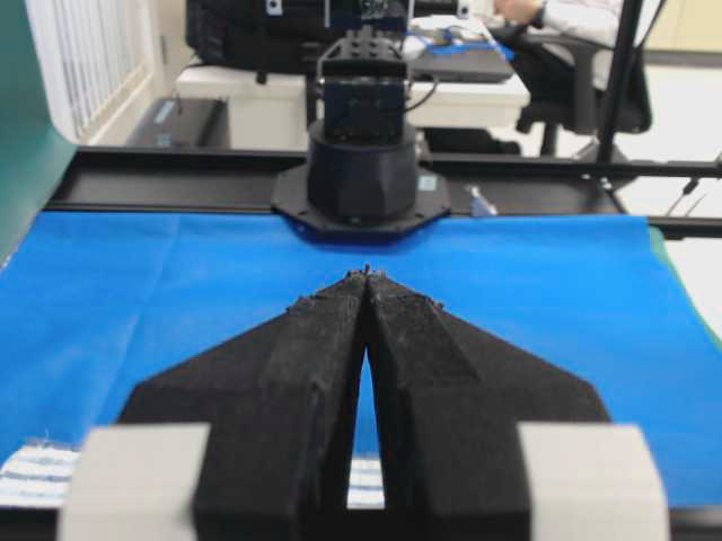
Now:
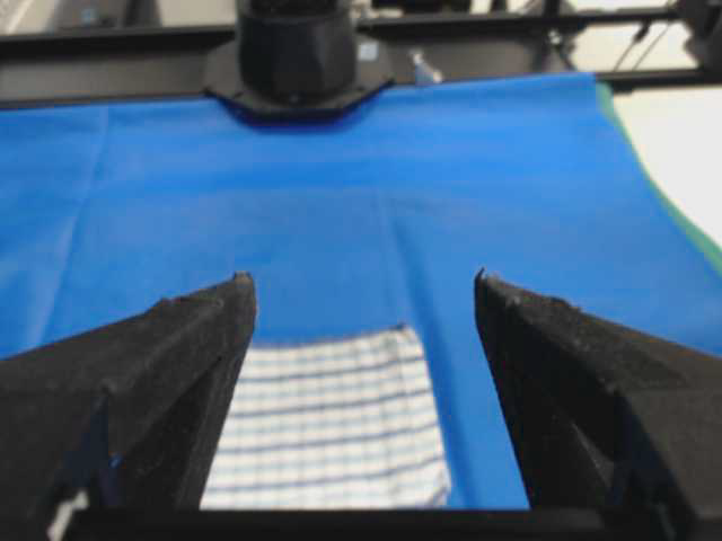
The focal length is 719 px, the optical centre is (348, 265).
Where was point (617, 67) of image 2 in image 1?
[669, 213]
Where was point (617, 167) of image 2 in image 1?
[670, 305]
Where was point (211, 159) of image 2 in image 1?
[273, 269]
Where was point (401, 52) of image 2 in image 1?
[458, 186]
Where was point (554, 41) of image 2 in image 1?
[606, 186]
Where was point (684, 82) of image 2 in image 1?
out of view
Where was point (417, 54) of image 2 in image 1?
[475, 188]
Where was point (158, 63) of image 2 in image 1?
[229, 181]
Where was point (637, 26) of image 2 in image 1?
[687, 178]
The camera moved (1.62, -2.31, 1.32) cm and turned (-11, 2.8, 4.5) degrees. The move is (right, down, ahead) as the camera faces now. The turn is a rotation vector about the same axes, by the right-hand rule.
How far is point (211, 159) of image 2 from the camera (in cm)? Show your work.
In image 1: (273, 269)
Lens distortion: small
Without the rotation = (273, 269) rotated by (11, -2.8, -4.5) degrees = (231, 137)
Disparity in y = 137 - 159 = -22 px
Pixels from centre = 137 - 265 = -128 px
Depth = (focal length × move down - pixels from centre × move ahead) / disparity = (719 × (-2.31) - (-128) × 1.32) / (-22) = (-1660.89 - (-168.96)) / (-22) = -1491.93 / (-22) = 67.8 cm
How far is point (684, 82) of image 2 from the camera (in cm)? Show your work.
In image 1: out of view, so can't triangulate
Depth by eye ≈ 77.0 cm
